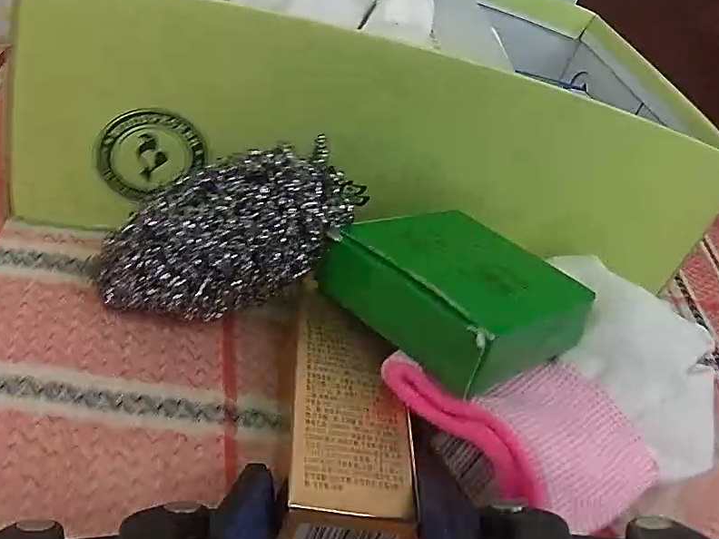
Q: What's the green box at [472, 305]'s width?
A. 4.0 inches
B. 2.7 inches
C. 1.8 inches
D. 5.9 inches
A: B. 2.7 inches
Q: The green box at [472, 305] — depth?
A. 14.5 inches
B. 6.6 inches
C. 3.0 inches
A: B. 6.6 inches
